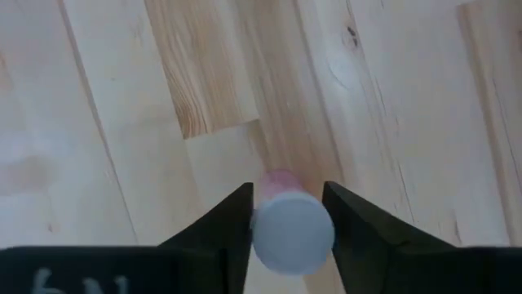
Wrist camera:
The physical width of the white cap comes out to 1.0 inches.
